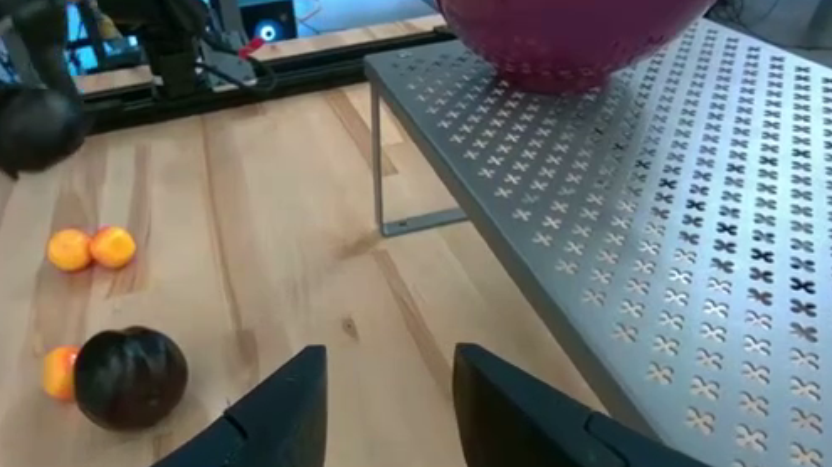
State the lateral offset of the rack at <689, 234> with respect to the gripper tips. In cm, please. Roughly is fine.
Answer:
Right by 11 centimeters
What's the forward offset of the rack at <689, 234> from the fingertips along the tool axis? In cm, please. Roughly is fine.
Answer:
10 centimeters
